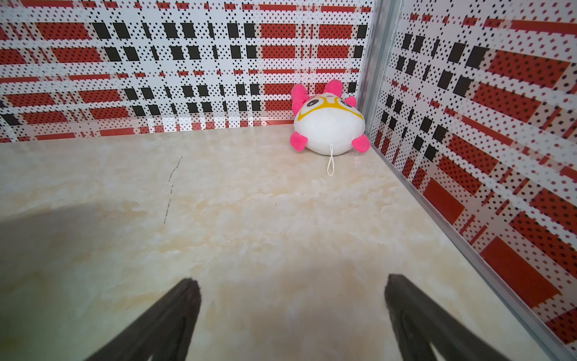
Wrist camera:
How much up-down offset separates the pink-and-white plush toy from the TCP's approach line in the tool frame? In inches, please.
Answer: 0.7in up
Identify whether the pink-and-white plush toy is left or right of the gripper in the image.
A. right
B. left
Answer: A. right
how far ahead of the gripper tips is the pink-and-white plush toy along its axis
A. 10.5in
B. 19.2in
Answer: A. 10.5in
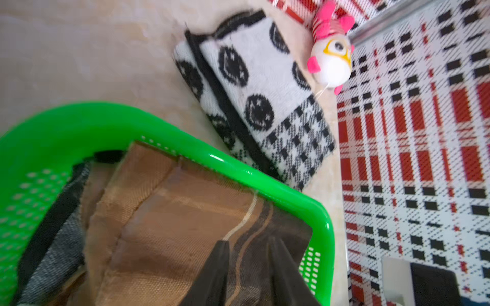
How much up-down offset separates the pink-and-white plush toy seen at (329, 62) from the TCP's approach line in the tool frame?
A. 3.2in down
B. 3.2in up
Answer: B. 3.2in up
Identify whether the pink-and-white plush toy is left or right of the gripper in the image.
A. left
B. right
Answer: B. right
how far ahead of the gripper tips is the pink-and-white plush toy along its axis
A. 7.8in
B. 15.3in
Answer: B. 15.3in
